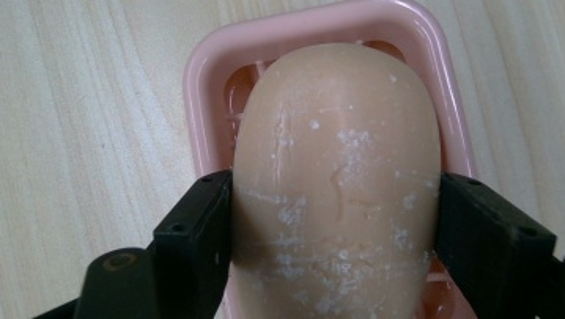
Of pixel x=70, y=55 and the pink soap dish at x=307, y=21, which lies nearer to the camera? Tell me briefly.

Looks like the pink soap dish at x=307, y=21.

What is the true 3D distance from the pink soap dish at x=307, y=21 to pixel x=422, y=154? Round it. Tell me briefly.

My estimate is 6cm.

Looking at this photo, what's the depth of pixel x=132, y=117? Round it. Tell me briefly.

The camera is 15cm from pixel x=132, y=117.

